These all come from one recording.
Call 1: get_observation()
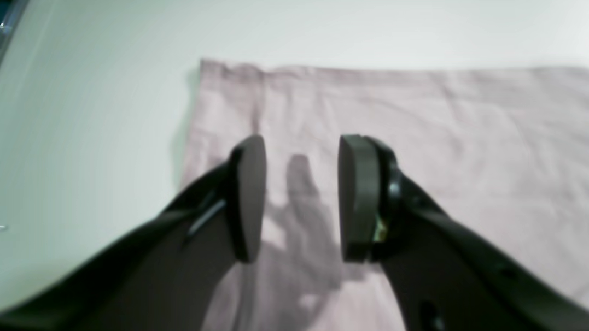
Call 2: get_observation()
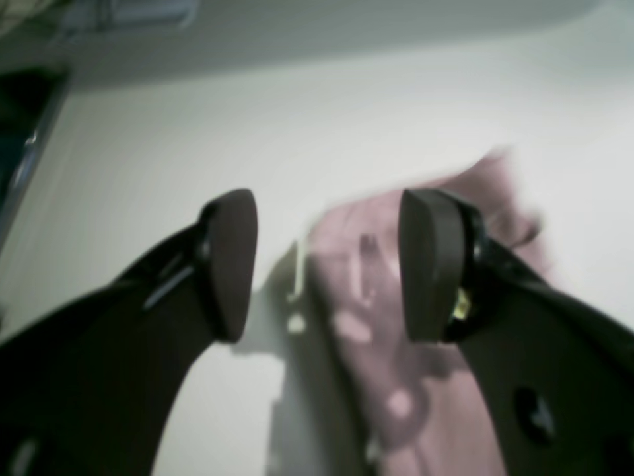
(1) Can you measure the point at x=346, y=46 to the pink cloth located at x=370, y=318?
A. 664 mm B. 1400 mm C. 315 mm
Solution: C
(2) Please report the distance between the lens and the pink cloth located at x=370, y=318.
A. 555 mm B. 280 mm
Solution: B
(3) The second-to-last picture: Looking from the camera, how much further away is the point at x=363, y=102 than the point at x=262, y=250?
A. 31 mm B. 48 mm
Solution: A
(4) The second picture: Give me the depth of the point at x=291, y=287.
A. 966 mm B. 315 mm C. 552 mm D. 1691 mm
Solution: B
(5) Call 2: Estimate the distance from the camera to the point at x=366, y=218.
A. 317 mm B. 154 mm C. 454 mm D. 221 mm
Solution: A
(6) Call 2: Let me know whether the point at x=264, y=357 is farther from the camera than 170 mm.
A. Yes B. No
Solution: A
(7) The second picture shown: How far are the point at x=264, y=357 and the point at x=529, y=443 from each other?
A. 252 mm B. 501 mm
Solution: A
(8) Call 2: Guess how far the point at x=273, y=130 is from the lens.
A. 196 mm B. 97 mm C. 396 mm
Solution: C
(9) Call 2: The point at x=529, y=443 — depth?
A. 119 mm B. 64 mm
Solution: B
